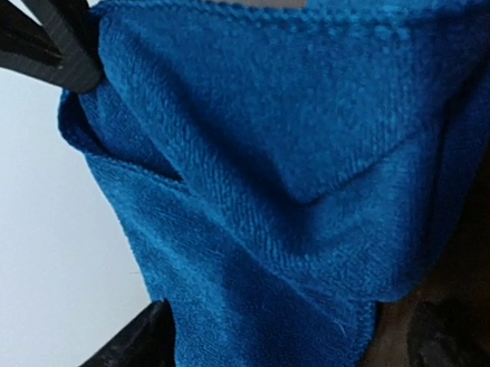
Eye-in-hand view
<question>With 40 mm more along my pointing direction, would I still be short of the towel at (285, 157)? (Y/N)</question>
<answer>N</answer>
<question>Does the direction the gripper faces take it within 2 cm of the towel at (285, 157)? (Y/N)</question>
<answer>N</answer>
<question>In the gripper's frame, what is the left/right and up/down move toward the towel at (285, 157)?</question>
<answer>left by 2 mm, then up by 42 mm</answer>
